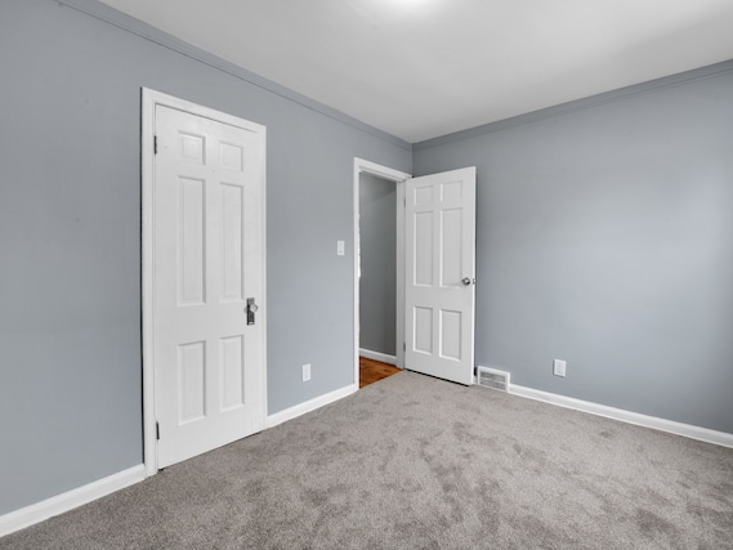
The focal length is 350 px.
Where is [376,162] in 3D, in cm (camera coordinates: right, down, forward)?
(10, -110, 345)

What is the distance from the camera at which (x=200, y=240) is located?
2.15m

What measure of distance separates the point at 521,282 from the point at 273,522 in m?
2.65

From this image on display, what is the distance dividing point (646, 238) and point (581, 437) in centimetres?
150

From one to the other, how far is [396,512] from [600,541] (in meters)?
0.89

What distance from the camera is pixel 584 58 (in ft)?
7.43

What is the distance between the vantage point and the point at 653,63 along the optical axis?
232 cm

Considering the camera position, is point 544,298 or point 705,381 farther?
point 544,298

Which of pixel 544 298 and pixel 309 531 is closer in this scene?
pixel 309 531

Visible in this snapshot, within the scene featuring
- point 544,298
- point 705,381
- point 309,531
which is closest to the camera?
point 309,531

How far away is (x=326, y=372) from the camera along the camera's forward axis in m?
2.99

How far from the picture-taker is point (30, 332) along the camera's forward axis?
62.7 inches

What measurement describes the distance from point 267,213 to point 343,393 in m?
1.70

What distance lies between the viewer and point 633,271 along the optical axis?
2.64 metres

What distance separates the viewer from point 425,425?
2585 mm

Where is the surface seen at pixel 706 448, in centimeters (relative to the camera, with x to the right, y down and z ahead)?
(221, 113, 228)

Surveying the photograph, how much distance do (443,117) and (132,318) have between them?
114 inches

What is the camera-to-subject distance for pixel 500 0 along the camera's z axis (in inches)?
68.7

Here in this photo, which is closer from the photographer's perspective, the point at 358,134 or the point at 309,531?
the point at 309,531

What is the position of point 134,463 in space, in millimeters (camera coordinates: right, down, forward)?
(-1264, 1026, 1913)

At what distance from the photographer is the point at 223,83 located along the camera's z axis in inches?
89.6

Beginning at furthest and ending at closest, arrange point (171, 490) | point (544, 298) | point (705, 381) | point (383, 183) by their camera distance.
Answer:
point (383, 183)
point (544, 298)
point (705, 381)
point (171, 490)

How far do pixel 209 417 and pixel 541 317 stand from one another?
2.73 metres
